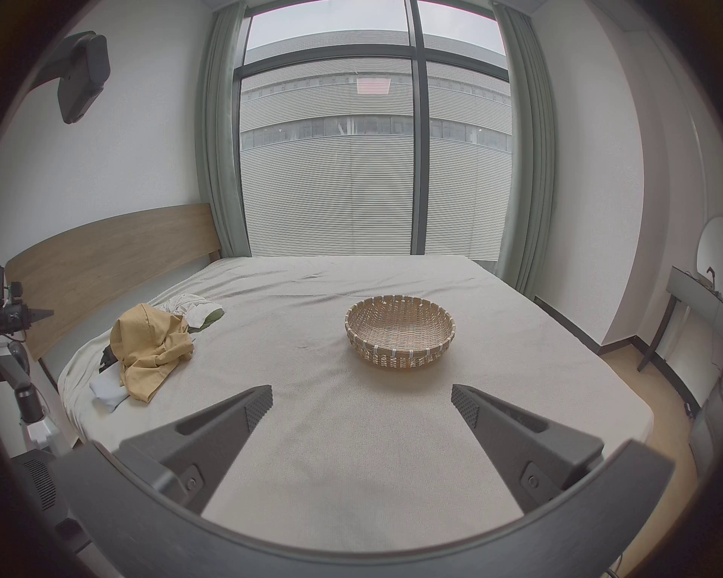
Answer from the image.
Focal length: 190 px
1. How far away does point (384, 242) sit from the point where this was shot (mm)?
1499 mm.
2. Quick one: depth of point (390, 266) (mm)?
1108 mm.
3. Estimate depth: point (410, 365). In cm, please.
39.1 cm.
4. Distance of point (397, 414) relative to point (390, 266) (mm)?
876 mm.
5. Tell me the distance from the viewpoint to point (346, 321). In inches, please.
18.6 in.
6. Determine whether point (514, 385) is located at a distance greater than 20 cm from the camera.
Yep.
